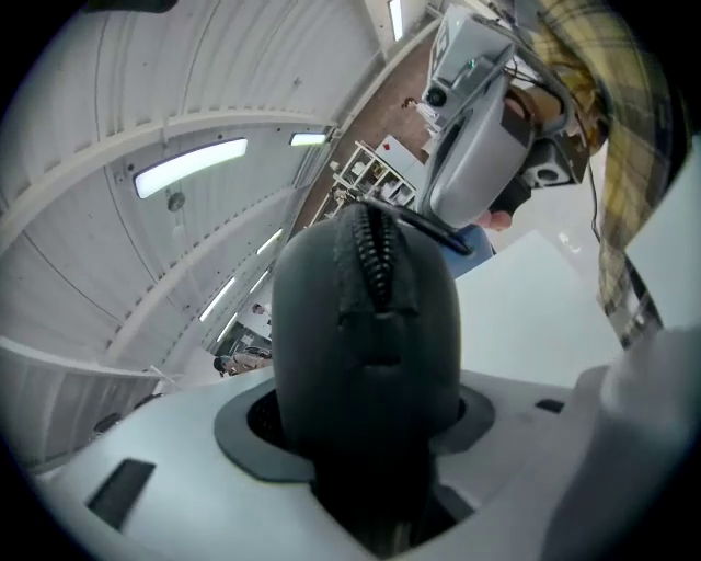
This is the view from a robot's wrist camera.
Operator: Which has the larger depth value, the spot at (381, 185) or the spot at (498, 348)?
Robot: Probably the spot at (381, 185).
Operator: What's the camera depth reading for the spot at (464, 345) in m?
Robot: Roughly 0.367m from the viewpoint.
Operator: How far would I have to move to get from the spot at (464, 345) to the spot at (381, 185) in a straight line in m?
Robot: It's about 3.594m.
